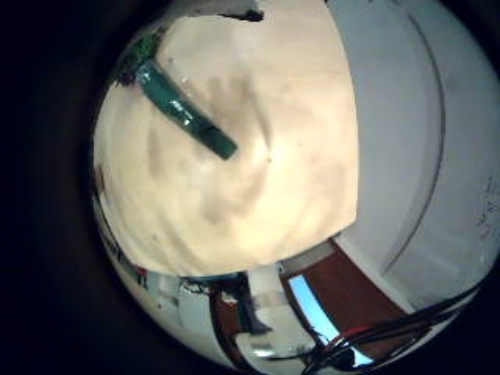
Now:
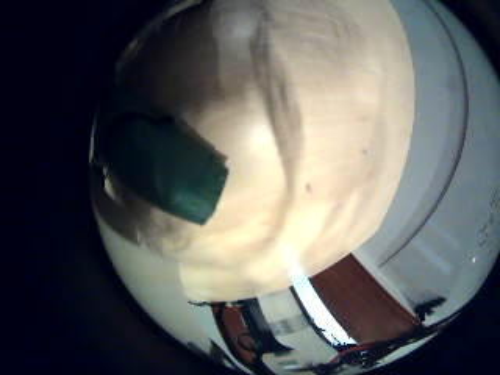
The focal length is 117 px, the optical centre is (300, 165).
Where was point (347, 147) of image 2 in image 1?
[288, 145]
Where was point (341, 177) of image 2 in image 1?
[288, 159]
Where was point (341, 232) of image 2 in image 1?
[302, 201]
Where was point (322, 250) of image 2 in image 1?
[291, 215]
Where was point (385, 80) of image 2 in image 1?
[311, 109]
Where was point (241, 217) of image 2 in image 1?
[243, 173]
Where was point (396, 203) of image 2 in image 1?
[388, 207]
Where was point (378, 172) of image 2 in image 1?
[320, 161]
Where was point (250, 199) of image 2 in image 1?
[247, 164]
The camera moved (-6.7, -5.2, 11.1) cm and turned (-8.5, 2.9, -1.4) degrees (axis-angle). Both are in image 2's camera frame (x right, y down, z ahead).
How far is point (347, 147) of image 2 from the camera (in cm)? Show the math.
In image 1: (288, 145)
Lens distortion: small
Corrected for the turn = (288, 145) rotated by (8.5, -2.9, 1.4) degrees = (282, 126)
Parallax in x = 282 - 347 = -65 px
Pixels from centre = 282 - 300 = -18 px
Depth = (focal length * move right - pixels from centre * move ahead) / parallax = (117 * (-6.7) - (-18) * 11.1) / (-65) = (-783.9 - (-199.8)) / (-65) = -584.1 / (-65) = 9.0 cm
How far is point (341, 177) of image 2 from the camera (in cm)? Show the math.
In image 1: (288, 159)
Lens distortion: small
Corrected for the turn = (288, 159) rotated by (8.5, -2.9, 1.4) degrees = (282, 141)
Parallax in x = 282 - 341 = -59 px
Pixels from centre = 282 - 300 = -18 px
Depth = (focal length * move right - pixels from centre * move ahead) / parallax = (117 * (-6.7) - (-18) * 11.1) / (-59) = (-783.9 - (-199.8)) / (-59) = -584.1 / (-59) = 9.9 cm
